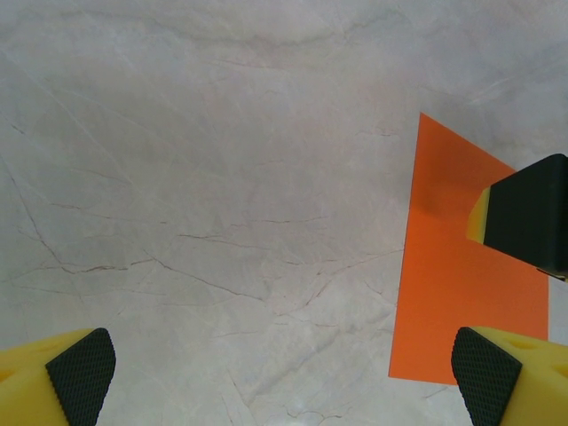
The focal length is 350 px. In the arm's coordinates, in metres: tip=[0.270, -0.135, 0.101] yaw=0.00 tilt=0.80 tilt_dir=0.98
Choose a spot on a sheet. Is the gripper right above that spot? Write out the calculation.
Sheet: pixel (453, 293)
Where the gripper would land: (191, 317)
Offset right in the picture ~ 0.194 m
Offset up in the picture ~ 0.006 m
Picture right, in the arm's axes = (cos(yaw), sin(yaw)) = (cos(0.00), sin(0.00)) = (1.000, 0.000)
Picture up, in the arm's axes = (-sin(yaw), cos(yaw)) = (0.000, 1.000)
Move = offset right * picture right + offset up * picture up = 0.194 * (1.000, 0.000) + 0.006 * (0.000, 1.000) = (0.194, 0.006) m
Target = tip + move = (0.270, -0.135) + (0.194, 0.006) = (0.464, -0.129) m
Distance to move = sqrt(0.194**2 + 0.006**2) = 0.194 m
Lined up (within 0.02 m)? 0.194 >= 0.02, so no
